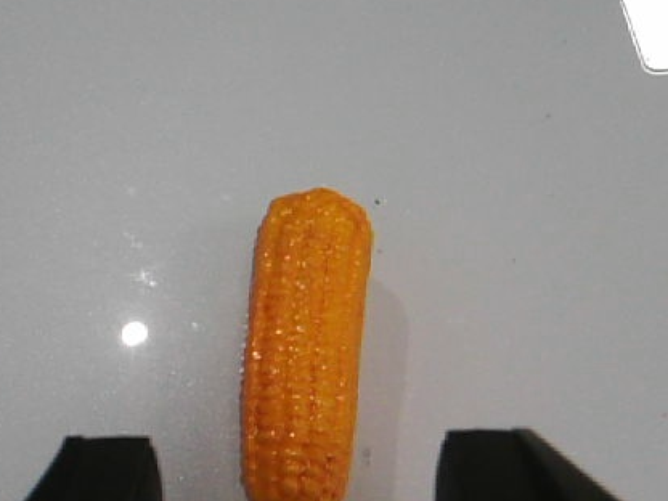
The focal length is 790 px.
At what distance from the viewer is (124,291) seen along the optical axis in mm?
336

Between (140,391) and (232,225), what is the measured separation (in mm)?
87

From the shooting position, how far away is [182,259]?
13.55 inches

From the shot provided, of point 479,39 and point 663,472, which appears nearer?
point 663,472

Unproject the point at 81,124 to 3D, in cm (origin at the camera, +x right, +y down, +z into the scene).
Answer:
(-12.7, -6.4, 39.4)

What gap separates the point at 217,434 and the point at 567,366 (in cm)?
13.6

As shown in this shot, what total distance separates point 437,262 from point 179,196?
0.123m

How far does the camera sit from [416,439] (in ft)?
0.962

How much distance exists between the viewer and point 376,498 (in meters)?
0.281

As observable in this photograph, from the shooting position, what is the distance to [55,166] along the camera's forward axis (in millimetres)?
379

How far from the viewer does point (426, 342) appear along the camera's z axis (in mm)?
317

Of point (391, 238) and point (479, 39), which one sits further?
point (479, 39)

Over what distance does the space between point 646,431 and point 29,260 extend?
261 mm

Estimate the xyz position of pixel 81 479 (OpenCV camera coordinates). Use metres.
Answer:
(-0.032, 0.029, 0.097)

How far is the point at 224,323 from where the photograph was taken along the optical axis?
0.325 meters

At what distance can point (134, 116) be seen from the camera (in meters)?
0.397

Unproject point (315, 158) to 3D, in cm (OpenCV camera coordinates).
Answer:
(-0.9, -4.4, 37.5)

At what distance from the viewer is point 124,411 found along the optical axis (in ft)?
0.993

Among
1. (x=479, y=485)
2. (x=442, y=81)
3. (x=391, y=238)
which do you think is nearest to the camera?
(x=479, y=485)

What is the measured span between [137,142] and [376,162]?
0.118 metres

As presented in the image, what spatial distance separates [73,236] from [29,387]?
7.5 centimetres

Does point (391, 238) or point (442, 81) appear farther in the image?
point (442, 81)

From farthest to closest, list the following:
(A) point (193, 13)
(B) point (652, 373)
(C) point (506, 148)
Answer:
(A) point (193, 13)
(C) point (506, 148)
(B) point (652, 373)
